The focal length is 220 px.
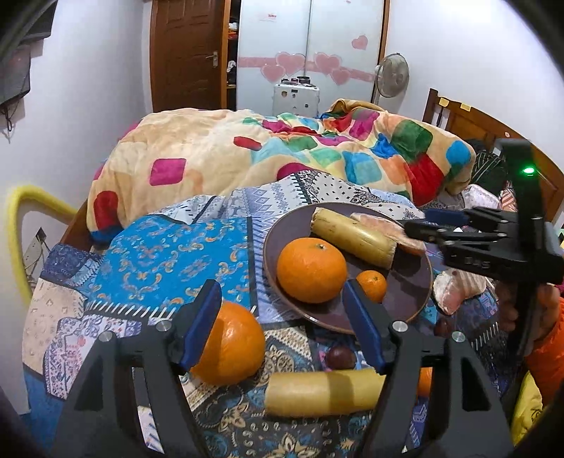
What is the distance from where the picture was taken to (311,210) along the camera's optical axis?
292 millimetres

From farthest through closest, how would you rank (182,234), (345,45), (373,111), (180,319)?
(345,45)
(373,111)
(182,234)
(180,319)

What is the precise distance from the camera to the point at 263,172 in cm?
44.1

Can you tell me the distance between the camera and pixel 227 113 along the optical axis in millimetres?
822

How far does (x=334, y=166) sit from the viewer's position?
527 mm

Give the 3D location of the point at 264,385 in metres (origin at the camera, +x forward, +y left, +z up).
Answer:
(0.136, 0.015, -0.123)

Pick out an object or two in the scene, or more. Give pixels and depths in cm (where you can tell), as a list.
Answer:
- brown door (187, 53): 163.3 cm
- fan (391, 76): 124.7 cm
- small dark fruit (340, 357): 14.6 cm
- patterned patchwork cloth (169, 254): 23.4 cm
- wooden headboard (469, 123)

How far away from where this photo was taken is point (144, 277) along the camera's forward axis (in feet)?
0.68

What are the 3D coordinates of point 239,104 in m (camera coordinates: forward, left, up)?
(1.723, 0.393, 1.119)

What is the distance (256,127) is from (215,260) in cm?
62.7

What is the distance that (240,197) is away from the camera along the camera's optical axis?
0.41 metres

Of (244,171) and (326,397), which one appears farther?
(244,171)

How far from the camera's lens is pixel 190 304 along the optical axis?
88 mm

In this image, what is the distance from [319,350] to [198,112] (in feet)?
3.07

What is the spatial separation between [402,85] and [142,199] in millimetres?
1951

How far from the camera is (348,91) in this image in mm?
1760

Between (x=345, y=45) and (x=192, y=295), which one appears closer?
(x=192, y=295)

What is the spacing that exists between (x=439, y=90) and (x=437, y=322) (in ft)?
5.78
